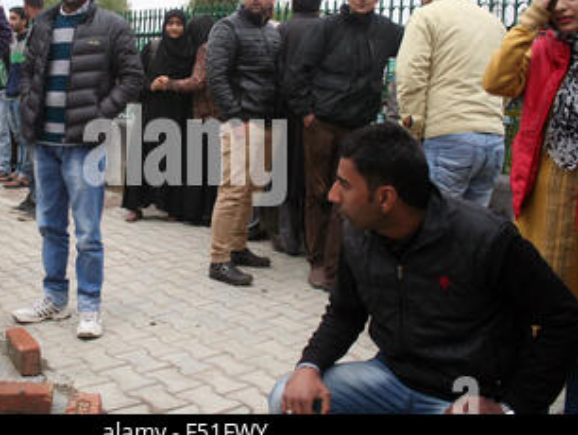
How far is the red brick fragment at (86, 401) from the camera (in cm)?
300.4
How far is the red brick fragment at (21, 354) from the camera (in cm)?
345.0
